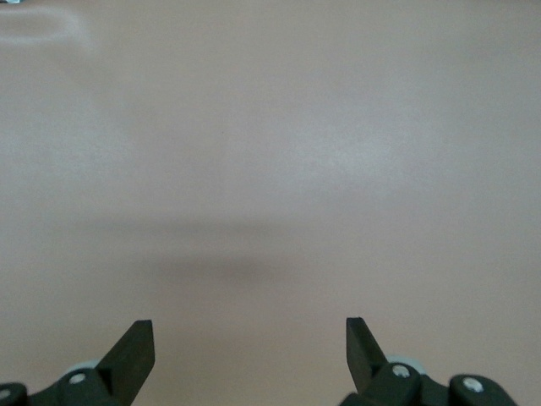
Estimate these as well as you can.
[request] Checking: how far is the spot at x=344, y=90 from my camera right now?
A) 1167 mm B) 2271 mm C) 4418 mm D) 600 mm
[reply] D
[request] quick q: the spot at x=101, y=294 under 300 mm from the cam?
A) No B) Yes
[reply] A
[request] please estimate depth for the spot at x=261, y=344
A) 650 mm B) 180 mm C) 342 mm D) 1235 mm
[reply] A
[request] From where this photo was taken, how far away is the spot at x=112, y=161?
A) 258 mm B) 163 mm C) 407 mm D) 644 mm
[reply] D
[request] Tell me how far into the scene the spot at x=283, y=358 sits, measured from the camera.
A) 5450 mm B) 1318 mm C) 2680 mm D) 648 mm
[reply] D
